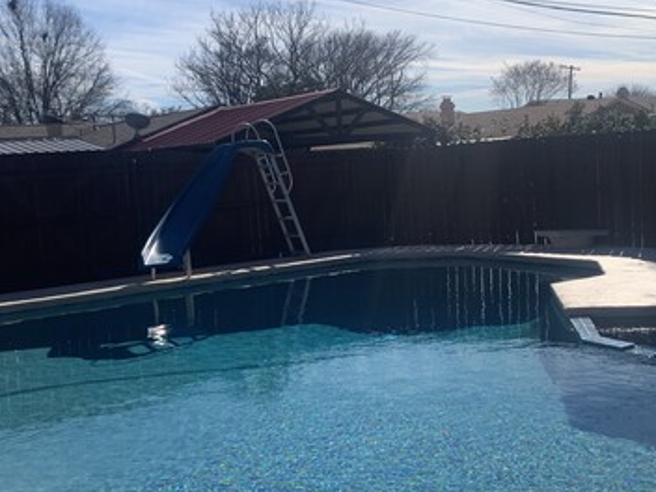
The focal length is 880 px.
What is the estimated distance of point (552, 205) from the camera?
16189 millimetres

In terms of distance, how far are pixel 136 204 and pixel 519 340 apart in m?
7.95

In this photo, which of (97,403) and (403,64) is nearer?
(97,403)

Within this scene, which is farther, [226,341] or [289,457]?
[226,341]

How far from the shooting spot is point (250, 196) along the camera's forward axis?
16354 millimetres

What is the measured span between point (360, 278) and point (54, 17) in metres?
33.9

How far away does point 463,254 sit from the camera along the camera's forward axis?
51.1 ft

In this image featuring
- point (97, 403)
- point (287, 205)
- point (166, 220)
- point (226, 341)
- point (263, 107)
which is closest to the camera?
point (97, 403)

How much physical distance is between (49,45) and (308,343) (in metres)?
37.7

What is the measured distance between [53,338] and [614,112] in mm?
22580

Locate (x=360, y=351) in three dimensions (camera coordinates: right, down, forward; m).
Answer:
(0.34, 1.11, 9.30)

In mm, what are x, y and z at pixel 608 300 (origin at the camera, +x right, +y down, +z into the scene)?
(3106, 608, 9887)

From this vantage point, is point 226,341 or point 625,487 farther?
point 226,341

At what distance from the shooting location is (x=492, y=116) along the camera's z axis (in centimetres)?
4511

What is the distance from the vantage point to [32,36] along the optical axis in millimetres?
42746

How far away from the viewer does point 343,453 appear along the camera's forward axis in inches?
235

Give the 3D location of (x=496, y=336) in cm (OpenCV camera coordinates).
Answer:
(183, 98, 962)

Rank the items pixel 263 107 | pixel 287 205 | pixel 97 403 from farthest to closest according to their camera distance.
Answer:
pixel 263 107, pixel 287 205, pixel 97 403

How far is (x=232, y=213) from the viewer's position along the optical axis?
52.8 feet

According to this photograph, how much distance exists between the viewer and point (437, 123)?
3395 cm

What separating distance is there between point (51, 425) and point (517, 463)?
12.1ft

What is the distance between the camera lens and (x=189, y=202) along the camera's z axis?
14.0 meters

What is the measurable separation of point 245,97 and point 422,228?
26243 millimetres
